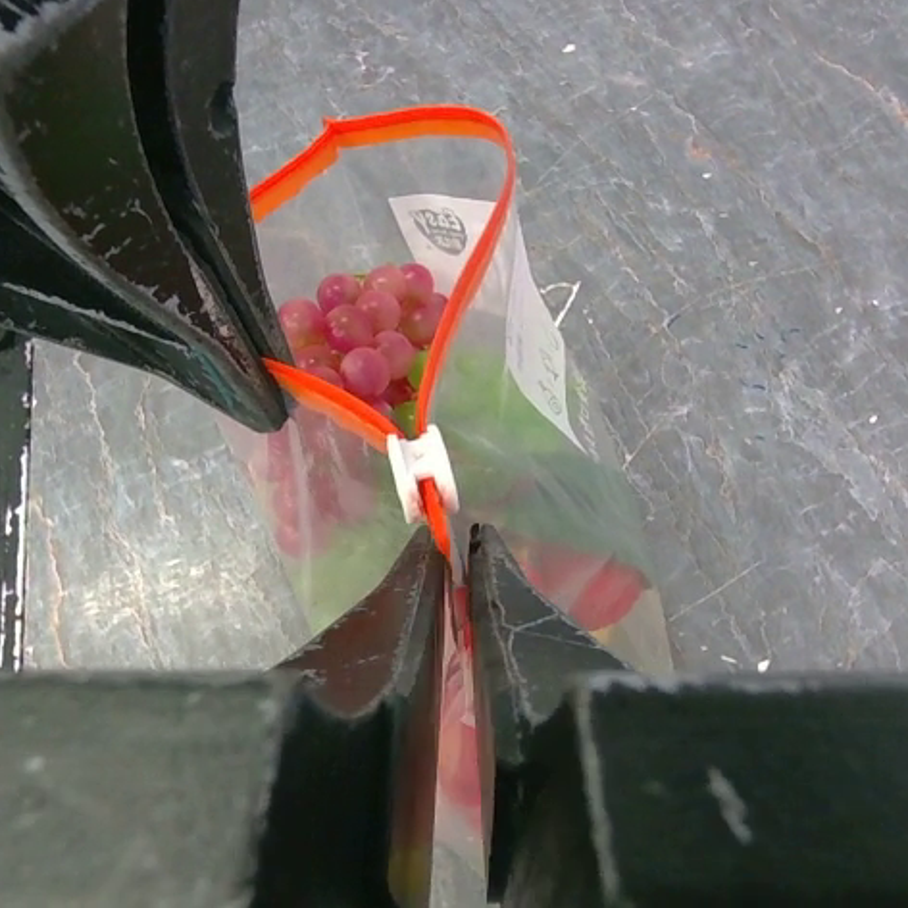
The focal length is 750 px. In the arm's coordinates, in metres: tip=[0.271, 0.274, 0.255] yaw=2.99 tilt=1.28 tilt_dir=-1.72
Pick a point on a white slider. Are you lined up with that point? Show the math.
White slider: at (424, 474)
Where the gripper would land if lowered straight down: (456, 533)
Gap right in the picture ≈ -0.006 m
Gap up in the picture ≈ 0.004 m
Picture right, in the arm's axes = (cos(yaw), sin(yaw)) = (cos(2.99), sin(2.99)) = (-0.989, 0.151)
Picture up, in the arm's axes = (-sin(yaw), cos(yaw)) = (-0.151, -0.989)
Move = gap right × picture right + gap up × picture up = -0.006 × (-0.989, 0.151) + 0.004 × (-0.151, -0.989) = (0.005, -0.005) m
New position = tip + move = (0.271, 0.274) + (0.005, -0.005) = (0.276, 0.269) m
Distance to move = √(0.005² + (-0.005)²) = 0.007 m
Lined up (within 0.02 m)? 0.007 < 0.02, so yes
